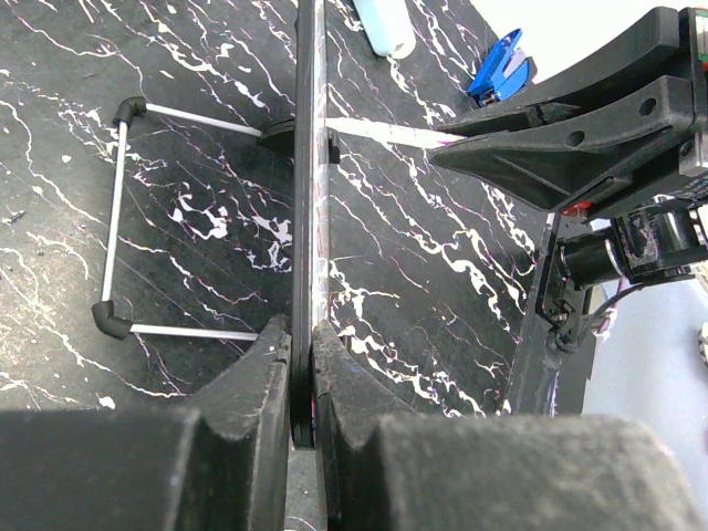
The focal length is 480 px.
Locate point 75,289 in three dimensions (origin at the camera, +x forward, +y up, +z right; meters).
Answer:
(0.255, -0.013, -0.157)

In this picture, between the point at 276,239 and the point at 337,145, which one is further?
the point at 337,145

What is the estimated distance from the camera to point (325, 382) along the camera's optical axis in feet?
0.29

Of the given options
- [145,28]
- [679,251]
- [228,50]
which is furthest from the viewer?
[679,251]

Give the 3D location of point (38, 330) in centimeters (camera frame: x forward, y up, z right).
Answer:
(23.8, -3.5, -16.8)

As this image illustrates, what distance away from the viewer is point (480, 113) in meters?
0.28

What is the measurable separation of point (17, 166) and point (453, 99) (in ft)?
1.49

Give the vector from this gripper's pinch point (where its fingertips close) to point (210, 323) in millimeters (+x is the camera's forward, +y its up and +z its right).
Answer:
(154, -18, -76)

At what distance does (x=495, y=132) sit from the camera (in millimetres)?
281

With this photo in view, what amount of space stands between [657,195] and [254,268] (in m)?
0.24

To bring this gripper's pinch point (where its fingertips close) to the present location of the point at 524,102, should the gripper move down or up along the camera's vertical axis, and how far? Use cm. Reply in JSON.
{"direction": "up", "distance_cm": 10.6}

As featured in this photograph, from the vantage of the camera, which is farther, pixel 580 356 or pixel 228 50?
pixel 580 356

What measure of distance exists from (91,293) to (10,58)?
150 mm

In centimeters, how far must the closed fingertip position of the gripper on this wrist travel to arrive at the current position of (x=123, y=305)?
17.0

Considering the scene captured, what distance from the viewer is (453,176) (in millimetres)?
521

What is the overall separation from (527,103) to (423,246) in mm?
208

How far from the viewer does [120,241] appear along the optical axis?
0.911 feet

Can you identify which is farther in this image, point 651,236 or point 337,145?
point 651,236

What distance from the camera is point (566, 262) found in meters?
0.59

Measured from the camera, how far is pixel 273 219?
357mm

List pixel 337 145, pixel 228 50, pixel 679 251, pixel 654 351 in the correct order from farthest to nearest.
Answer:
1. pixel 654 351
2. pixel 679 251
3. pixel 337 145
4. pixel 228 50

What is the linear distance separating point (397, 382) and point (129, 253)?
229mm

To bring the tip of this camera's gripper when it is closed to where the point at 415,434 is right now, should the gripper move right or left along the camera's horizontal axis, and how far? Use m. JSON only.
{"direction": "right", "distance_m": 0.021}

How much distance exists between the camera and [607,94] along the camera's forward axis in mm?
247

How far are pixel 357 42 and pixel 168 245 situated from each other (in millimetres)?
304

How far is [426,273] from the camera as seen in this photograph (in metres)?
0.45

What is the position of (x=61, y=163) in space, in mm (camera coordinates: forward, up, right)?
(268, 61, -174)
